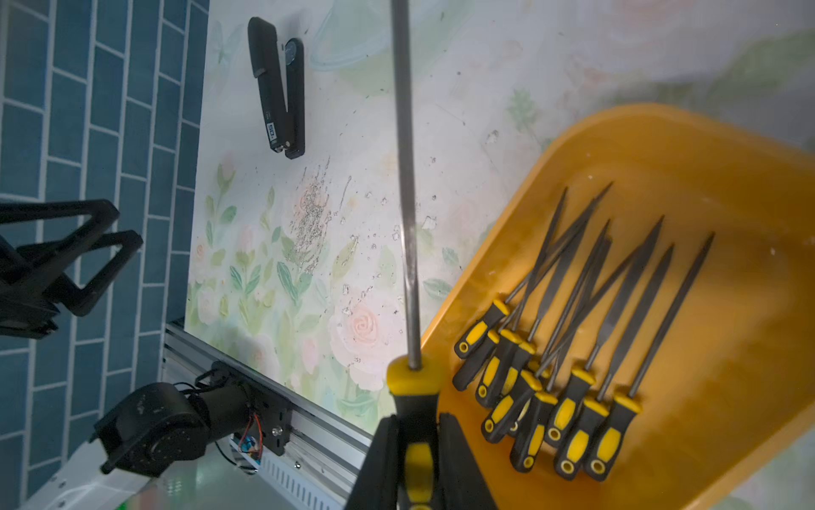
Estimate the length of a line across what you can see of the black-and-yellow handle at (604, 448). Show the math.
Actual size: about 5.8 cm
Opposite edges: (590, 476), (630, 398)
Apparent size = sqrt((630 - 590)^2 + (476 - 398)^2) = 88 px
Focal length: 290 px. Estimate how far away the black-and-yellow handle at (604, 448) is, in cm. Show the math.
Depth = focal length * actual size / apparent size = 290 * 5.8 / 88 = 19.1 cm
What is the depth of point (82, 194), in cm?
46.5
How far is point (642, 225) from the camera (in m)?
0.21
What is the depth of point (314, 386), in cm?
37.1
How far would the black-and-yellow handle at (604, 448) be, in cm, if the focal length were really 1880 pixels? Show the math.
Depth = focal length * actual size / apparent size = 1880 * 5.8 / 88 = 123.9 cm
